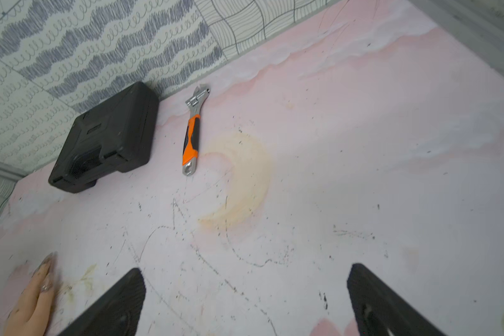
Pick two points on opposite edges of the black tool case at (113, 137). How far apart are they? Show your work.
Physical size ≈ 25.6 cm
Edge pixels: (50, 175), (156, 113)
Apparent size = √((156 − 50)² + (175 − 113)²) = 123 px
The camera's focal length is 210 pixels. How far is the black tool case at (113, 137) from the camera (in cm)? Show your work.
Depth = focal length × physical size / apparent size = 210 × 25.6 / 123 = 43.7 cm
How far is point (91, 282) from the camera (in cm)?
35.7
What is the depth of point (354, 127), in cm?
27.8
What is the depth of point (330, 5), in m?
0.43
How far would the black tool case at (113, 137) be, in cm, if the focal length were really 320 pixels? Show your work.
Depth = focal length × physical size / apparent size = 320 × 25.6 / 123 = 66.6 cm
